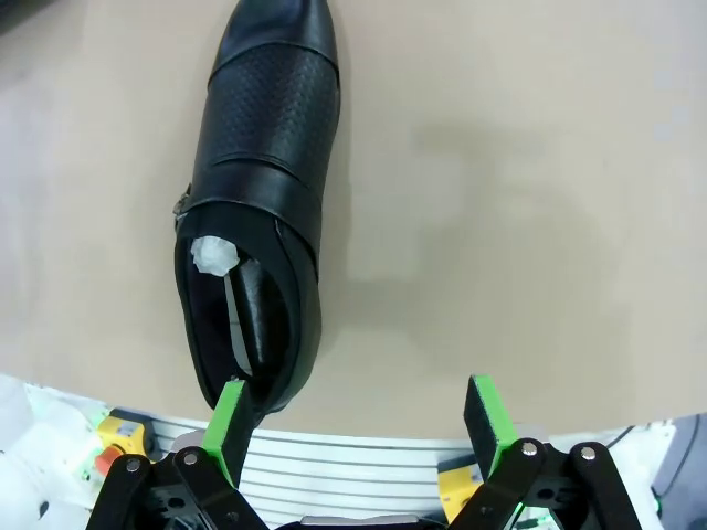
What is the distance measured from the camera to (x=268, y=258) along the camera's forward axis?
17.1 centimetres

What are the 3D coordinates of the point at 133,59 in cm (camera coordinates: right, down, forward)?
(-16.9, -16.4, 24.3)

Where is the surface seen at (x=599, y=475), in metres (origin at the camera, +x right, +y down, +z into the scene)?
(0.059, 0.049, 0.075)

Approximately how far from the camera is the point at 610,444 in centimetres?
39.7

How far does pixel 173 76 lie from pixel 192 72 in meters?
0.016

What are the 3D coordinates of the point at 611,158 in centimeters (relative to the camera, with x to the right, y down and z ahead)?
(17.2, -7.7, 22.2)

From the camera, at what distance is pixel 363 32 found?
222mm

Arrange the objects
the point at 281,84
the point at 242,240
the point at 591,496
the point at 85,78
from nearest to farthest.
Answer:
the point at 591,496
the point at 242,240
the point at 281,84
the point at 85,78

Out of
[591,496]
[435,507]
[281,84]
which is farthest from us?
[435,507]

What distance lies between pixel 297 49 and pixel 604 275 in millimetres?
246

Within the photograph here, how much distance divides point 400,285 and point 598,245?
14.1cm

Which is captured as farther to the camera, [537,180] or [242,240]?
[537,180]

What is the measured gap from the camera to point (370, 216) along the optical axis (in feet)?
0.837

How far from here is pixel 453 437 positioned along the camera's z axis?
0.961 feet

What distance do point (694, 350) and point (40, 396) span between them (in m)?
0.903

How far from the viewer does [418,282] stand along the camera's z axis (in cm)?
26.3

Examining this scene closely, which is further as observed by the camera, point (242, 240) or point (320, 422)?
point (320, 422)

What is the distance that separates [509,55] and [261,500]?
61.7 centimetres

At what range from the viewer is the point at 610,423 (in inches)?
10.82

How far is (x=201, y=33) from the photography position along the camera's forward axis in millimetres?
233

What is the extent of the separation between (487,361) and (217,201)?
0.210m

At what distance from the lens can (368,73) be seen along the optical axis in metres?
0.230

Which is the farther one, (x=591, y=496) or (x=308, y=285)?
(x=308, y=285)
